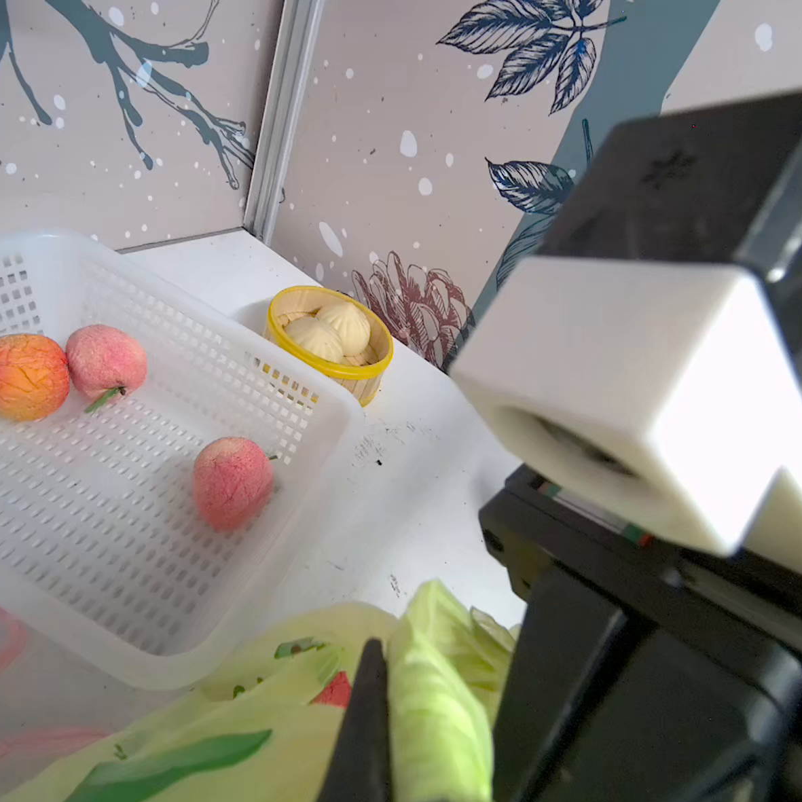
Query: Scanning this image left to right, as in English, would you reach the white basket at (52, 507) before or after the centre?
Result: Before
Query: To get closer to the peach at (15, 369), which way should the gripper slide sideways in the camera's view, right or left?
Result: Left
